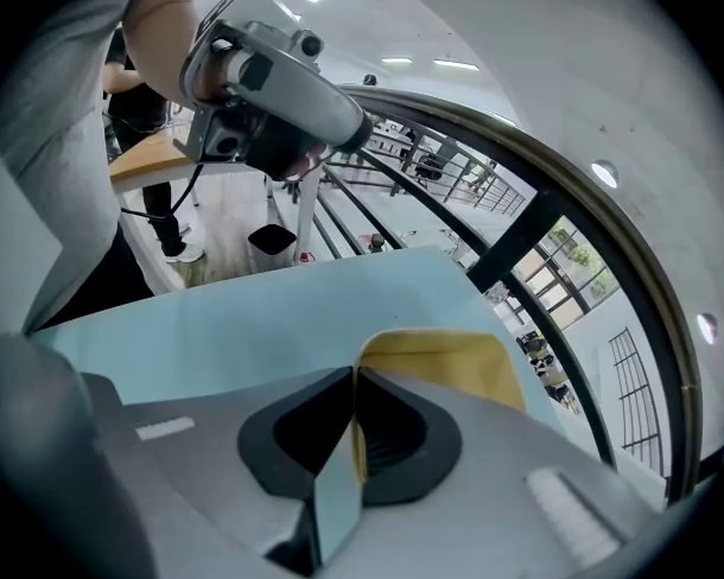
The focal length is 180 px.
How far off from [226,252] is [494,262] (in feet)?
4.942

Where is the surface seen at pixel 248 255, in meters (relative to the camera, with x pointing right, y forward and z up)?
(-0.826, 1.163, 0.241)

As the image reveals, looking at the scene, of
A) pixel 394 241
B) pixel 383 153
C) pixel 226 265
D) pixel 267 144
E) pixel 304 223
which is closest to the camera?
pixel 267 144

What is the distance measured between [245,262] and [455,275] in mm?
1294

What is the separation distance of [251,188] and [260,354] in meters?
2.257

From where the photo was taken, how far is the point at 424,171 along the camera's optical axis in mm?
2466

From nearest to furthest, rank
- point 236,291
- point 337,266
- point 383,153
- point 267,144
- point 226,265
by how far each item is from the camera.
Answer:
point 267,144 < point 236,291 < point 337,266 < point 226,265 < point 383,153

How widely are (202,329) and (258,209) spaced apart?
1.794 m

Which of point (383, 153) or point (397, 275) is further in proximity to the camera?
point (383, 153)

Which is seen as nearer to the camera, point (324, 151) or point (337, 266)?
point (324, 151)

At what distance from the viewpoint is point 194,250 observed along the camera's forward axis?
97.9 centimetres

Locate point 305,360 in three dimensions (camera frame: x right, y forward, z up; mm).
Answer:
(-50, 151, -63)

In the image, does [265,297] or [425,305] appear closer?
[265,297]

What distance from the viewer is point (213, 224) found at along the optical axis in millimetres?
1202

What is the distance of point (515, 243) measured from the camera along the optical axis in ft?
0.937

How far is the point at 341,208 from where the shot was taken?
6.107ft

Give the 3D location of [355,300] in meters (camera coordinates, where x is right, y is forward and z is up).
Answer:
(-0.007, 0.204, -0.013)

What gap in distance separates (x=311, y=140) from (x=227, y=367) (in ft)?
0.625

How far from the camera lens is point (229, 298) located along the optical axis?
15.5 cm

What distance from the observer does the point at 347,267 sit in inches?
9.02

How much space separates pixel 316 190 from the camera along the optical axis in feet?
2.171

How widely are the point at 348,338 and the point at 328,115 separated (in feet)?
0.567

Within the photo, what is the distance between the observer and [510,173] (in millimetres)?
3281
